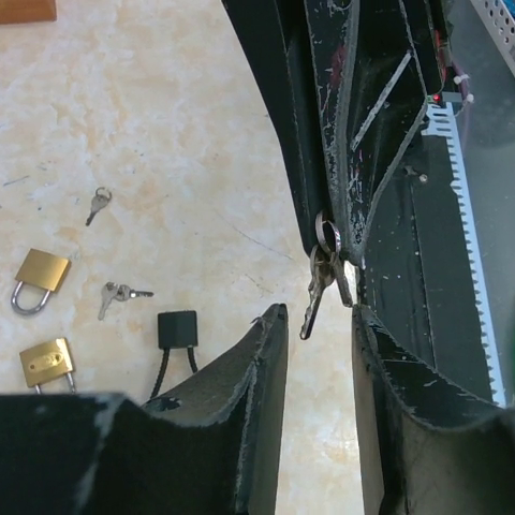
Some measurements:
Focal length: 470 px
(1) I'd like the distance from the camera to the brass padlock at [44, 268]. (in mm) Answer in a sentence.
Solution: Its depth is about 411 mm.
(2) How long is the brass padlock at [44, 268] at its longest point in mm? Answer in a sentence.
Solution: I'd guess 57 mm.
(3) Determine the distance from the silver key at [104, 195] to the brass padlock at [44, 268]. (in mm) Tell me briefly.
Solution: Roughly 90 mm in a straight line.
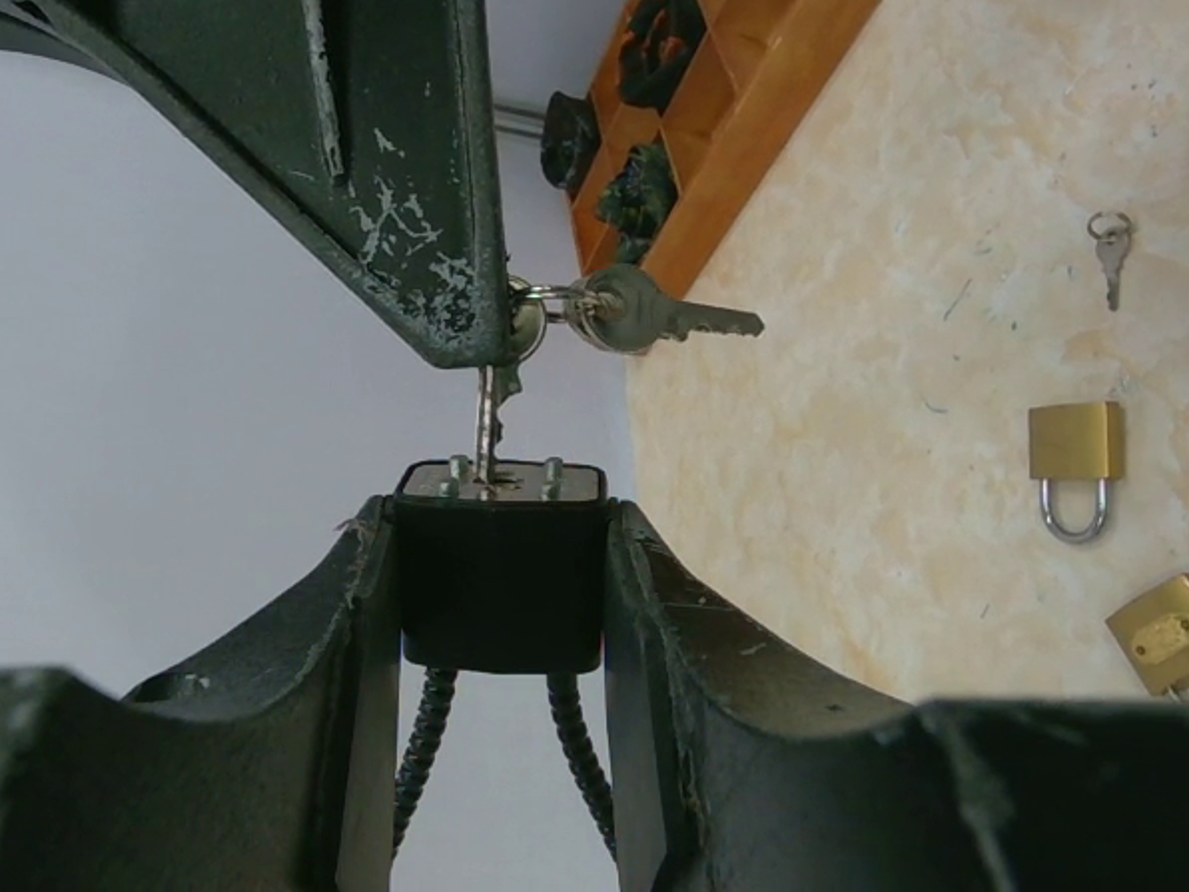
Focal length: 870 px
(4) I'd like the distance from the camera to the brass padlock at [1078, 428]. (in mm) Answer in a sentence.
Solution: Its depth is about 348 mm.
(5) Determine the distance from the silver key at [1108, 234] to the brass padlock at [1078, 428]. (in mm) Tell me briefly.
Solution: Roughly 83 mm in a straight line.
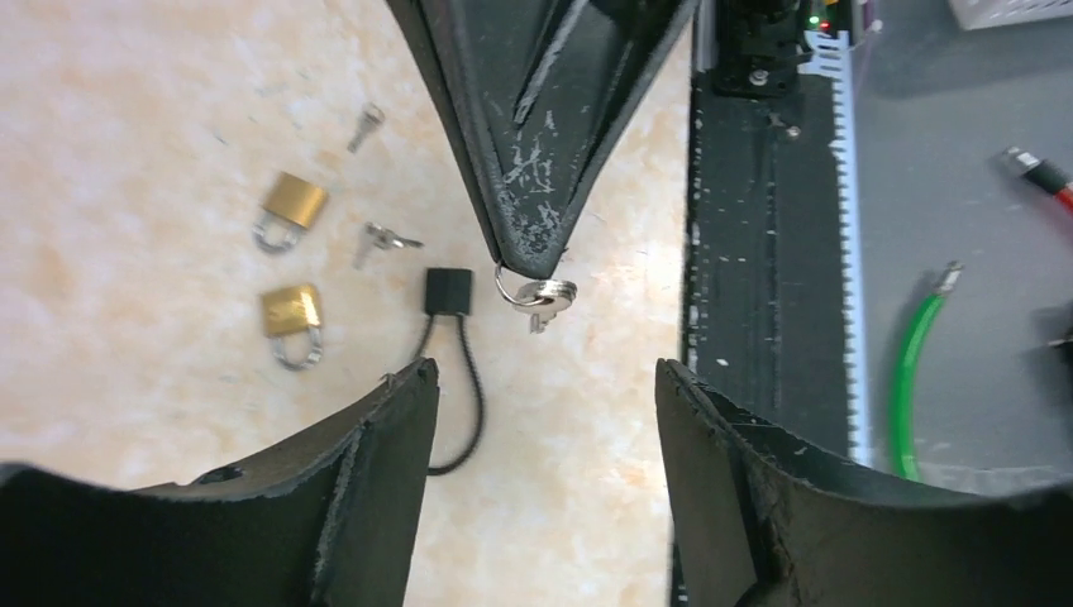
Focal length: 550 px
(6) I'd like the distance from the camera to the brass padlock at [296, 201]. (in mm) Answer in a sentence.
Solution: Its depth is about 392 mm.
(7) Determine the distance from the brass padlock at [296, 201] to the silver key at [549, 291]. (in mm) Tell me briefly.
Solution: Roughly 323 mm in a straight line.
